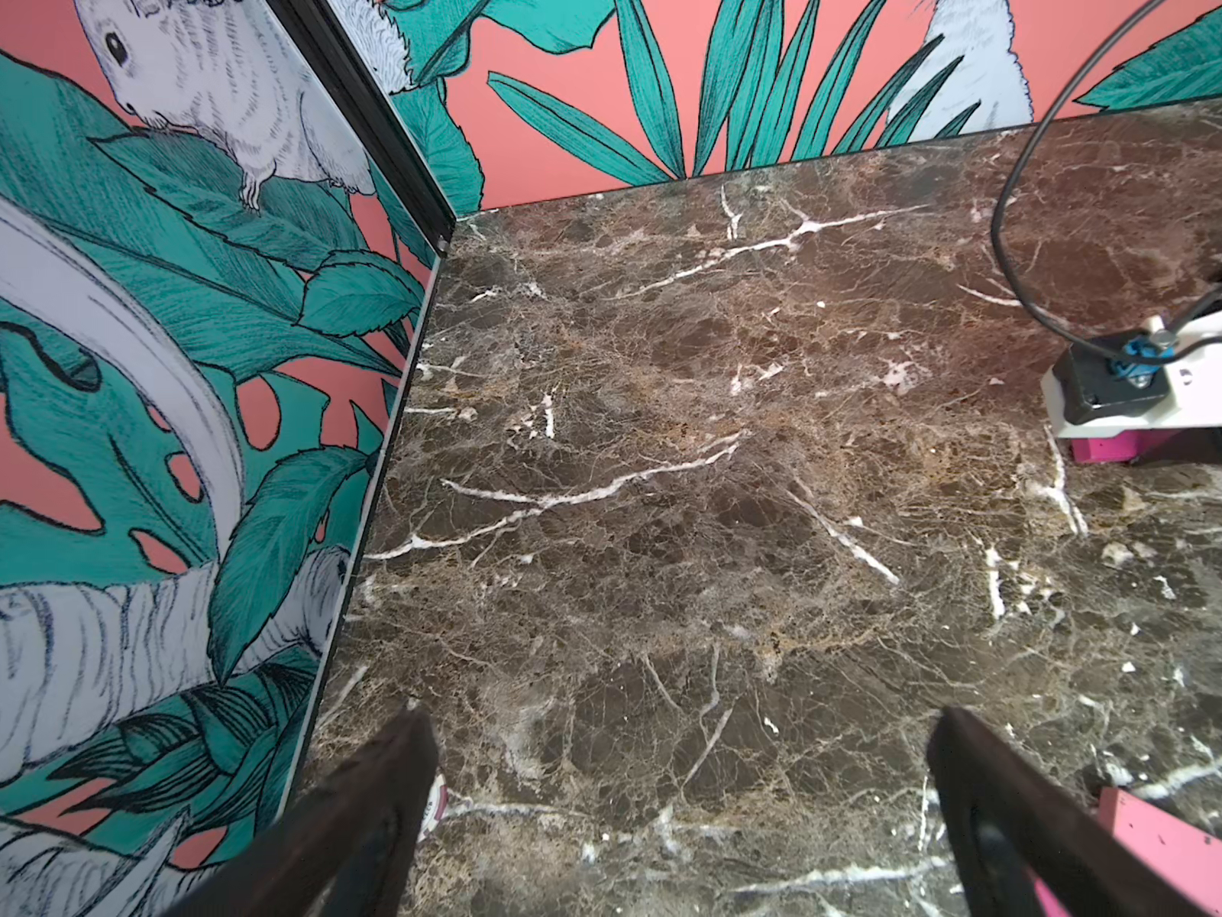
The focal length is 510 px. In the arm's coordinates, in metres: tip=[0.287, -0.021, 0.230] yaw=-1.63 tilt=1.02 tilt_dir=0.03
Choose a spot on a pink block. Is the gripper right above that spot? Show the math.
Pink block: at (1197, 858)
Where the gripper would land: (738, 763)
Offset right in the image ~ 0.197 m
Offset up in the image ~ -0.034 m
Image right, in the arm's axes = (cos(yaw), sin(yaw)) = (cos(-1.63), sin(-1.63)) = (-0.059, -0.998)
Image up, in the arm's axes = (-sin(yaw), cos(yaw)) = (0.998, -0.059)
Move = offset right * image right + offset up * image up = 0.197 * (-0.059, -0.998) + (-0.034) * (0.998, -0.059) = (-0.046, -0.195) m
Goal = tip + move = (0.287, -0.021) + (-0.046, -0.195) = (0.241, -0.216) m
Length of the move = sqrt((-0.046)**2 + (-0.195)**2) = 0.200 m
Lined up (within 0.02 m)? 0.200 >= 0.02, so no
